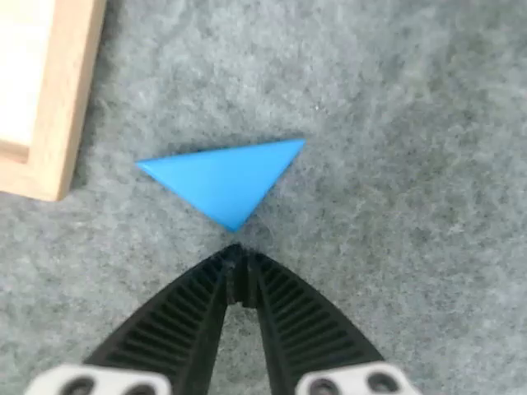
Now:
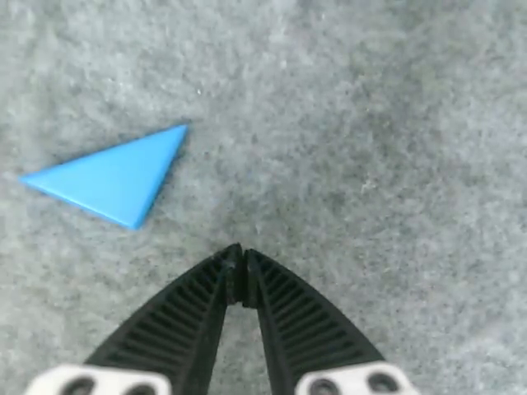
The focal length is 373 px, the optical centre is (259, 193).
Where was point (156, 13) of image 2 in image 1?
[296, 24]
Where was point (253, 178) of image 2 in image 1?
[348, 201]
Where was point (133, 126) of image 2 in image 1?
[247, 128]
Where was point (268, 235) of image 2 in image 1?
[349, 258]
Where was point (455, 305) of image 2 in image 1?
[505, 356]
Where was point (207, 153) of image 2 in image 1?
[310, 168]
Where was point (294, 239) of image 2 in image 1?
[373, 265]
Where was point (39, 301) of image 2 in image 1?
[118, 281]
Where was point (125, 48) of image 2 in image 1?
[259, 52]
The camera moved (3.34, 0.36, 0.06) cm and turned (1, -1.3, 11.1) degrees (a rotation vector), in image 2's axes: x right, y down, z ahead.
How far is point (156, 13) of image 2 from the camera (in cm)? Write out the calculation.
Same point in image 1: (296, 24)
Lens distortion: small
Without the rotation = (296, 24) rotated by (-1, 1.3, -11.1) degrees = (272, 27)
Disparity in x = 272 - 156 = 116 px
Pixels from centre = 272 - 259 = 13 px
Depth = (focal length × move right - pixels from centre × move ahead) / disparity = (373 × 3.34 - 13 × 0.06) / 116 = (1245.82 - 0.78) / 116 = 1245.04 / 116 = 10.7 cm
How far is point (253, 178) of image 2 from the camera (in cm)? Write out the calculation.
Same point in image 1: (348, 201)
Lens distortion: small
Without the rotation = (348, 201) rotated by (-1, 1.3, -11.1) degrees = (357, 189)
Disparity in x = 357 - 253 = 104 px
Pixels from centre = 357 - 259 = 98 px
Depth = (focal length × move right - pixels from centre × move ahead) / disparity = (373 × 3.34 - 98 × 0.06) / 104 = (1245.82 - 5.88) / 104 = 1239.94 / 104 = 11.9 cm
